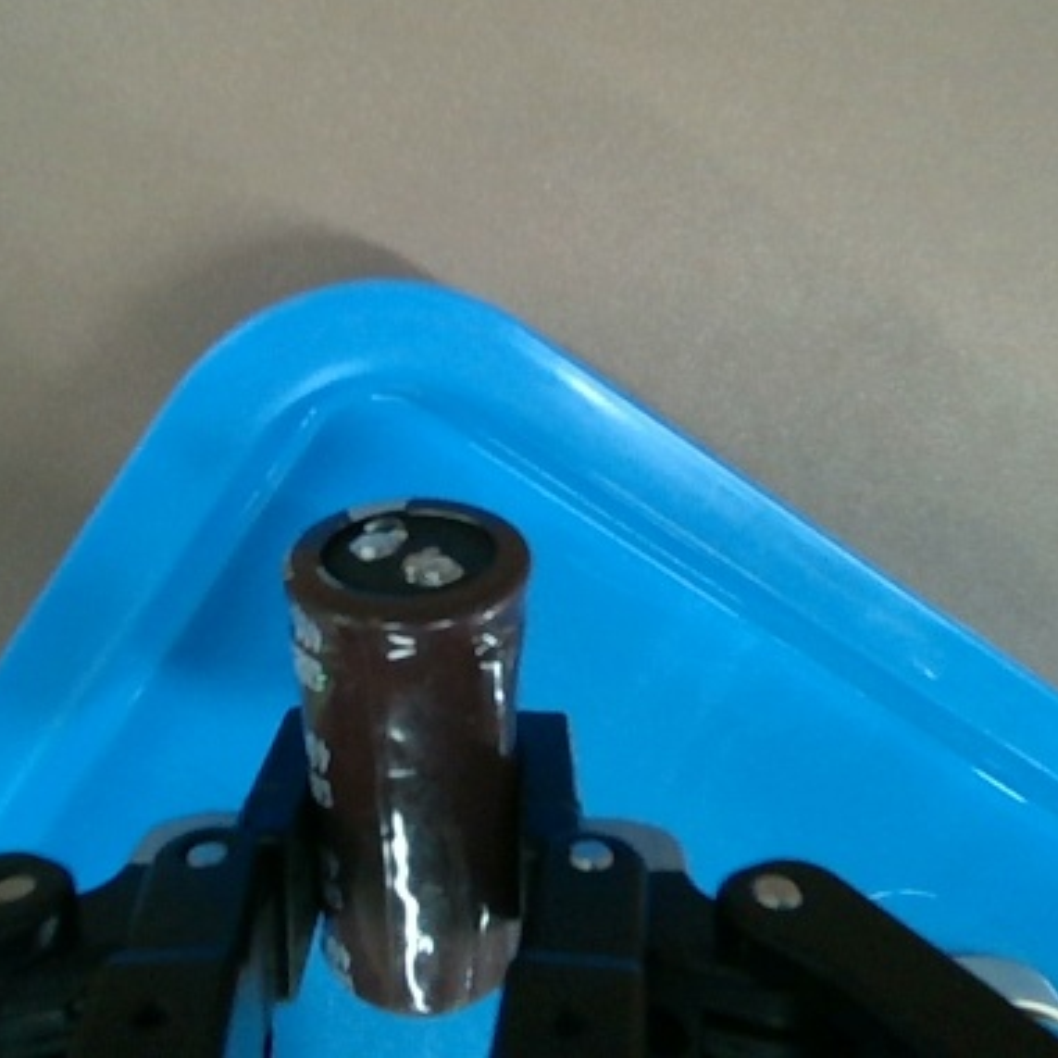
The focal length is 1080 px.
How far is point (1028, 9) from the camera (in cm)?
18.7
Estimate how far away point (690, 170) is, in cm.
18.6
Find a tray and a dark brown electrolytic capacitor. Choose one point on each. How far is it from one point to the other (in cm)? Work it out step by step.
Tray: at (770, 703), depth ≈ 21.4 cm
Dark brown electrolytic capacitor: at (406, 592), depth ≈ 12.4 cm
Gap in the image plane ≈ 7.6 cm
Depth gap = 21.4 - 12.4 = 9.0 cm
Total distance = √(gap in the image plane² + depth gap²) = √(7.6² + 9.0²) = 11.8 cm
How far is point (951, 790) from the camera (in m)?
0.23
